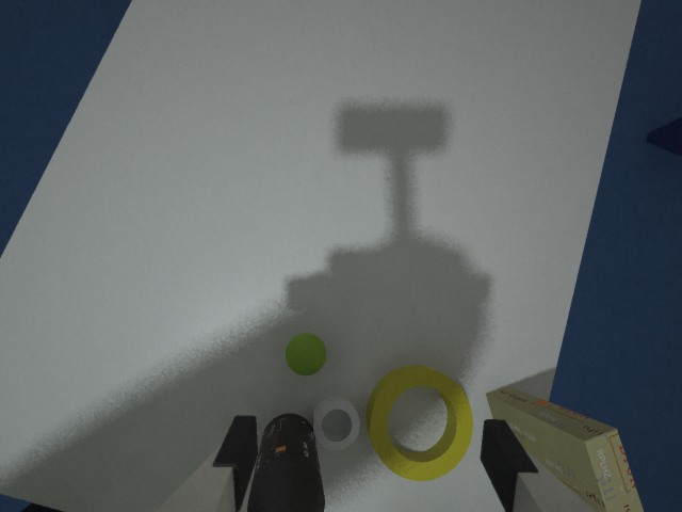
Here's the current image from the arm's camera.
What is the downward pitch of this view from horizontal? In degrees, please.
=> 80°.
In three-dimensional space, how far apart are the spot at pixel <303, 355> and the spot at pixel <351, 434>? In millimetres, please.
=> 101 millimetres.
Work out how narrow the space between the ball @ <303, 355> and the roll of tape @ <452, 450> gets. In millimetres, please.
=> 66 millimetres.
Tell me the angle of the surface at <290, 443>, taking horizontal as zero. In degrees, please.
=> 90°.
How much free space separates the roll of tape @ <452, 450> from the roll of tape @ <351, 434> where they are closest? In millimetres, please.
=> 10 millimetres.
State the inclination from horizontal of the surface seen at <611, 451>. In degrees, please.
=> 0°.
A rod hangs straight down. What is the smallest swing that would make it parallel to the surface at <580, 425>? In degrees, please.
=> 0°.
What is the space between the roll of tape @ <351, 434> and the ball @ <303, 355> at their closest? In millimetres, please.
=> 34 millimetres.
